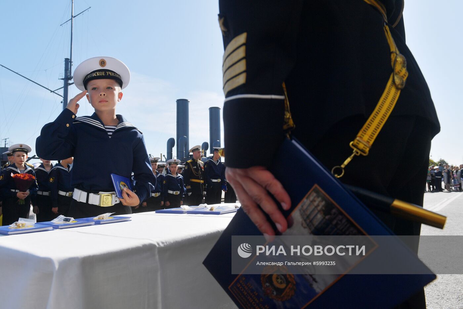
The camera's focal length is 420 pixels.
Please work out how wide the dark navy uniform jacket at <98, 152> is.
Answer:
approximately 0.37 meters
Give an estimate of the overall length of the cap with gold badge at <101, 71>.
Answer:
approximately 0.27 meters
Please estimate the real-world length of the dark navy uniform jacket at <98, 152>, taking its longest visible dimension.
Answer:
approximately 0.57 meters
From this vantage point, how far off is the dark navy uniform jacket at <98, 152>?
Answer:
approximately 1.92 meters
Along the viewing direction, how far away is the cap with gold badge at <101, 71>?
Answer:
approximately 2.00 meters
